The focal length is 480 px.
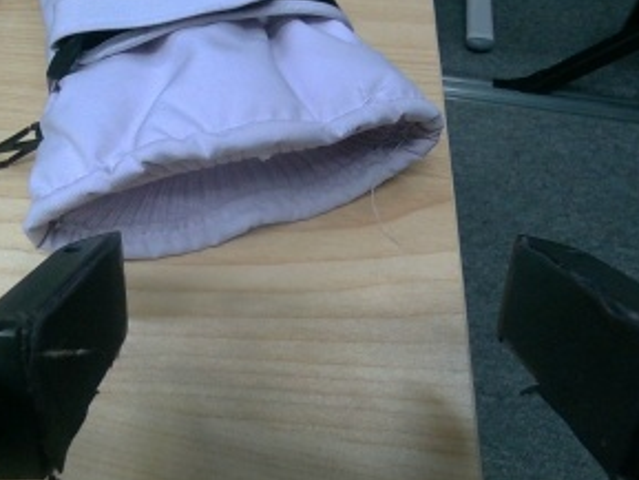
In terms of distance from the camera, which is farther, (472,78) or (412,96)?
(472,78)

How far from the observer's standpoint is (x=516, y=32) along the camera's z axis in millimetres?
1401

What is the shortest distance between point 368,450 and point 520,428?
0.734 meters

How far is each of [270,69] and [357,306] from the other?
0.068 meters

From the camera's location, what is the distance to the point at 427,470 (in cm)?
10.7

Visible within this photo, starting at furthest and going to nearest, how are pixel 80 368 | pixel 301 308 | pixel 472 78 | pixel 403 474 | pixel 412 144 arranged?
pixel 472 78 → pixel 412 144 → pixel 301 308 → pixel 403 474 → pixel 80 368

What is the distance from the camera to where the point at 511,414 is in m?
0.755

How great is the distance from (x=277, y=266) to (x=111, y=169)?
5.2 cm

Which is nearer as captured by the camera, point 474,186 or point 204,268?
point 204,268

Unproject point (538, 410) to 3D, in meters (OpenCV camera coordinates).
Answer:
(0.327, 0.258, 0.766)

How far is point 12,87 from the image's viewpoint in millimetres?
174

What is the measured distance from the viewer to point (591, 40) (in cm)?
140.2

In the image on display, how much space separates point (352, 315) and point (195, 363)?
42 mm

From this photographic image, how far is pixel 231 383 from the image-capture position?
11.4cm

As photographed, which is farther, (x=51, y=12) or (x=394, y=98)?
(x=51, y=12)

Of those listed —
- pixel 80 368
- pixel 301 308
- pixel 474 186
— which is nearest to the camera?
pixel 80 368

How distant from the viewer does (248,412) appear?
0.111m

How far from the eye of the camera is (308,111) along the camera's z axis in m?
0.127

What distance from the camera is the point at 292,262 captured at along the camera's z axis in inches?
5.38

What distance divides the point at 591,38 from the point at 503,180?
670 mm

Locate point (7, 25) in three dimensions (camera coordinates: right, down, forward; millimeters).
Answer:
(-140, -97, 200)

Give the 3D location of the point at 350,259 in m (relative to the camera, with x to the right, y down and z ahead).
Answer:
(0.008, 0.006, 0.139)

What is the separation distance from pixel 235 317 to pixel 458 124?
3.631ft
